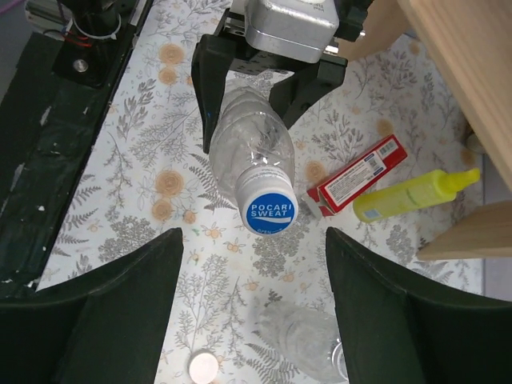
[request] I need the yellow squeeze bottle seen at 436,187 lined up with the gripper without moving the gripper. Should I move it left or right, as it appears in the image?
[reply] left
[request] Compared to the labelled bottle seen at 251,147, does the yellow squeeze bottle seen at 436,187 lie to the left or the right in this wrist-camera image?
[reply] right
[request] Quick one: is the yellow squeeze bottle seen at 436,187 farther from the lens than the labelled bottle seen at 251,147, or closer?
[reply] farther
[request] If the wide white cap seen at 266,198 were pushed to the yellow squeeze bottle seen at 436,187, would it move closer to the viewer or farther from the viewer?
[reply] farther
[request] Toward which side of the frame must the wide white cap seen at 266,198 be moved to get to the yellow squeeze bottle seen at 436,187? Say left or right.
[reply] right
